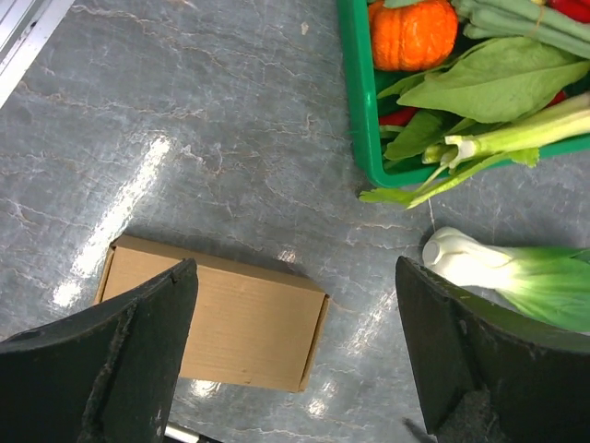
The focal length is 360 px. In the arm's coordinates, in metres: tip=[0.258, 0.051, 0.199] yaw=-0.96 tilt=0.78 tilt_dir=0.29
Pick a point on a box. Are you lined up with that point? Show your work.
Box: at (256, 325)
Spot straight below the gripper: (236, 217)
Offset right in the image ≈ 0.008 m
Offset up in the image ≈ -0.083 m
Image right, in the arm's axes = (cos(yaw), sin(yaw)) = (cos(-0.96), sin(-0.96)) = (0.574, -0.819)
Image up, in the arm's axes = (-sin(yaw), cos(yaw)) = (0.819, 0.574)
Move = offset right · image right + offset up · image up = 0.008 · (0.574, -0.819) + (-0.083) · (0.819, 0.574) = (-0.063, -0.054) m
New position = tip + move = (0.258, 0.051) + (-0.063, -0.054) = (0.195, -0.003) m
Distance to move = √((-0.063)² + (-0.054)²) = 0.083 m
Lined up (within 0.02 m)? 0.083 ≥ 0.02, so no
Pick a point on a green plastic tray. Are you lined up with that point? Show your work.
Green plastic tray: at (353, 17)
Spot straight below the gripper: (236, 217)
Offset right in the image ≈ 0.085 m
Offset up in the image ≈ 0.156 m
Image right, in the arm's axes = (cos(yaw), sin(yaw)) = (cos(-0.96), sin(-0.96)) = (0.574, -0.819)
Image up, in the arm's axes = (-sin(yaw), cos(yaw)) = (0.819, 0.574)
Move = offset right · image right + offset up · image up = 0.085 · (0.574, -0.819) + 0.156 · (0.819, 0.574) = (0.177, 0.020) m
New position = tip + move = (0.258, 0.051) + (0.177, 0.020) = (0.435, 0.071) m
Distance to move = √(0.177² + 0.020²) = 0.178 m
Lined up (within 0.02 m)? 0.178 ≥ 0.02, so no
